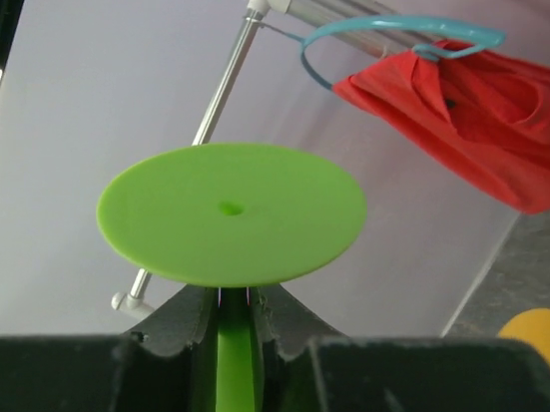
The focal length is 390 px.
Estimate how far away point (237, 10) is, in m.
0.645
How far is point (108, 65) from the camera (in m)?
0.669
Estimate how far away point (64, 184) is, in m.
0.726
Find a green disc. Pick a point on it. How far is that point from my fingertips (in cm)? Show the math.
Where the fingertips would meet: pixel (234, 264), depth ≈ 14.9 cm
Green disc: pixel (225, 214), depth ≈ 10.1 cm
Forward = object depth − fingertip depth = 10.1 − 14.9 = -4.8 cm
Right of the fingertips ≈ -0.2 cm
Down from the fingertips ≈ -1.8 cm
Distance = √(forward² + right² + down²) = √((-4.8)² + (-0.2)² + (-1.8)²) = 5.1 cm
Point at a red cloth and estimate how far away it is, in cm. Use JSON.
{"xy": [495, 134], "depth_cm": 36.8}
